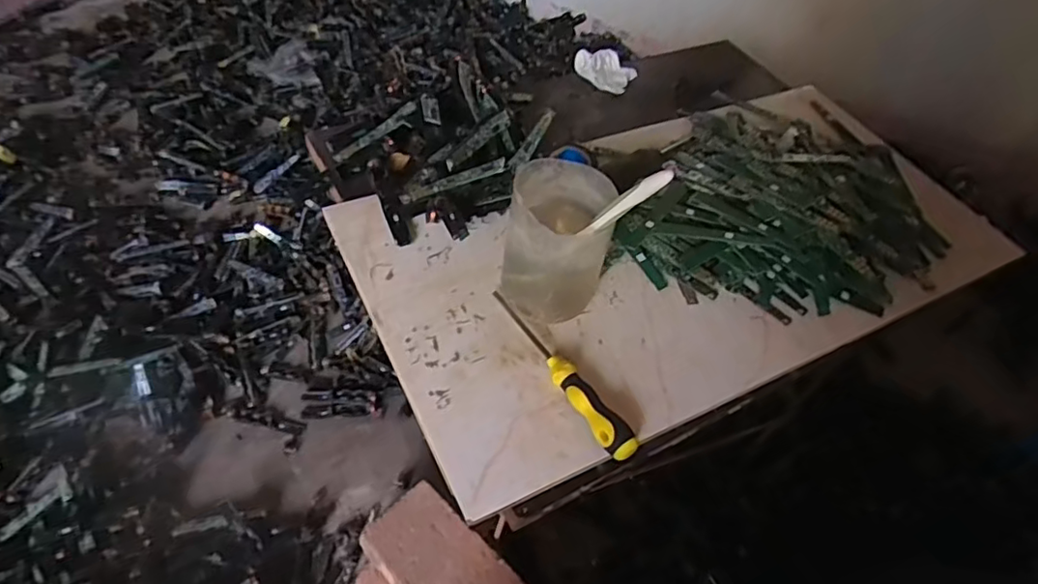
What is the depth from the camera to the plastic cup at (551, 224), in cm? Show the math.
Edge pixels: (572, 161), (543, 324)
True span across the view ≈ 12.8 cm
Span in pixels = sqrt((572 - 543)^2 + (324 - 161)^2) = 166 px
Focal length ≈ 620 px
Distance = focal length * true span / span in pixels = 620 * 12.8 / 166 = 47.8 cm
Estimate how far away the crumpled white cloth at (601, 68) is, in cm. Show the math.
Edge pixels: (579, 50), (626, 88)
True span across the view ≈ 7.1 cm
Span in pixels = sqrt((626 - 579)^2 + (88 - 50)^2) = 60 px
Distance = focal length * true span / span in pixels = 620 * 7.1 / 60 = 73.4 cm
